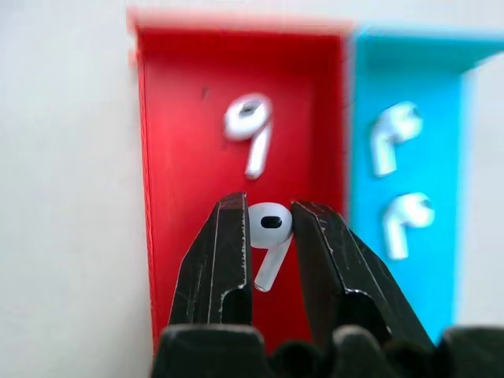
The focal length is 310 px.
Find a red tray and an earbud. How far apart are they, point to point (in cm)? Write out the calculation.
Red tray: at (200, 62), depth ≈ 12.6 cm
Earbud: at (398, 125), depth ≈ 12.8 cm
Offset across the image ≈ 8.6 cm
Depth offset = 12.8 − 12.6 = 0.2 cm
Straight-line distance = √(offset across the image² + depth offset²) = √(8.6² + 0.2²) = 8.6 cm
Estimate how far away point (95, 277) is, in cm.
13.3
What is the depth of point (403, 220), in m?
0.138
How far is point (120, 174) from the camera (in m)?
0.132
